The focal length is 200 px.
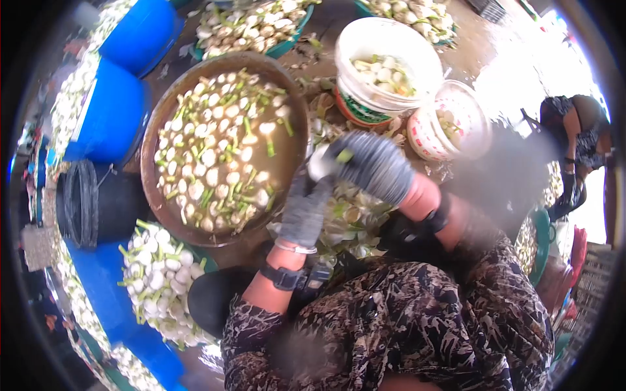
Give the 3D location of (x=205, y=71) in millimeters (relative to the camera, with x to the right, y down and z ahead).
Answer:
(-385, -456, 526)

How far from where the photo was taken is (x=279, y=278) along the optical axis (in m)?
0.279

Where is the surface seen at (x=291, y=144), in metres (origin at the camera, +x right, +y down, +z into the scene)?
(-0.065, -0.157, 0.555)

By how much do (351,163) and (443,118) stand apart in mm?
590

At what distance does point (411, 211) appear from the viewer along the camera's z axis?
0.854ft

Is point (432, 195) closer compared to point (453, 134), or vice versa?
point (432, 195)

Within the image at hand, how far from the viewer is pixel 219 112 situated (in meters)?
0.562

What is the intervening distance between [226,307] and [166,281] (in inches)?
15.94

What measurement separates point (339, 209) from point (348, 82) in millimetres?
348

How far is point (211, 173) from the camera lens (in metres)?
0.563

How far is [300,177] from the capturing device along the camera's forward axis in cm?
32.2

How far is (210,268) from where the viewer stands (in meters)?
0.722

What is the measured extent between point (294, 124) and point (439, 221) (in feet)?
1.483

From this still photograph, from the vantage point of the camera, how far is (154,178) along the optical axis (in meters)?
0.570

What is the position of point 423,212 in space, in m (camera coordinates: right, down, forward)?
(0.153, 0.019, 0.252)

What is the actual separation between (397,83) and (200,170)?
71.1 centimetres

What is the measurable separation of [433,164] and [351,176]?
0.625 metres

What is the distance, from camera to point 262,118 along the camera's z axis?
1.842 feet

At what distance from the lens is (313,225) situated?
28.3 centimetres
